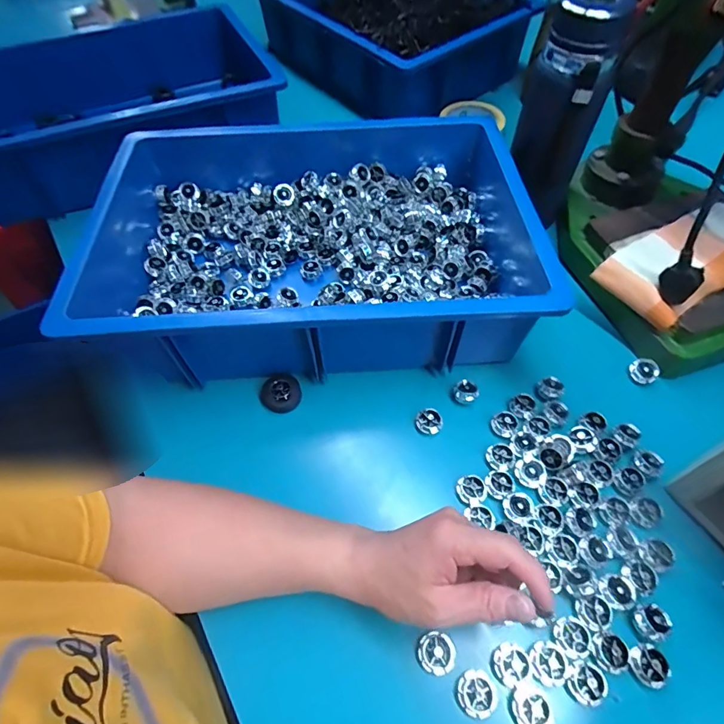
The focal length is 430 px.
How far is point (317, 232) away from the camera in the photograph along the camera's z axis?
21.61 inches

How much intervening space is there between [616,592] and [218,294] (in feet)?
1.576

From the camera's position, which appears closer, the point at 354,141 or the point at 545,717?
the point at 545,717

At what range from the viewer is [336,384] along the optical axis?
461mm

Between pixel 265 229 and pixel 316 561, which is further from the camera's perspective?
pixel 265 229

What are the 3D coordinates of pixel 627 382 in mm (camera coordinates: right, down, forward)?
(281, 22, 457)

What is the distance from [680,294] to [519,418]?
201 mm

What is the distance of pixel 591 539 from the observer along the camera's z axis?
0.350m

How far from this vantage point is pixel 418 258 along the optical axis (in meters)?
0.526

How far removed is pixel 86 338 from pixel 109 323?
0.088 feet

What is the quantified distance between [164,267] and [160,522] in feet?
1.132

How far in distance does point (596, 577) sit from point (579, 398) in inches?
7.69

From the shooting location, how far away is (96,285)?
52.1cm

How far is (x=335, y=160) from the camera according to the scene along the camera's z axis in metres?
0.594

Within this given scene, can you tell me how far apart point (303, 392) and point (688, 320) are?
0.400 metres

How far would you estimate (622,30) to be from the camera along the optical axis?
42.5 centimetres

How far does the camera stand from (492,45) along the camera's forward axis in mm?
777

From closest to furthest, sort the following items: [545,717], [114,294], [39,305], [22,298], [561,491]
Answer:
[545,717] < [561,491] < [114,294] < [39,305] < [22,298]

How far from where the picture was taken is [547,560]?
0.345m

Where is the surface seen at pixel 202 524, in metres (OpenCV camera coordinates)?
(-0.119, 0.121, 0.322)

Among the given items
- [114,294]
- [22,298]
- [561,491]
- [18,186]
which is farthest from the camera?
[22,298]

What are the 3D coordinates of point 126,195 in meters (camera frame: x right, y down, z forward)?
(-0.321, -0.226, 0.588)

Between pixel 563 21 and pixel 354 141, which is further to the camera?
pixel 354 141
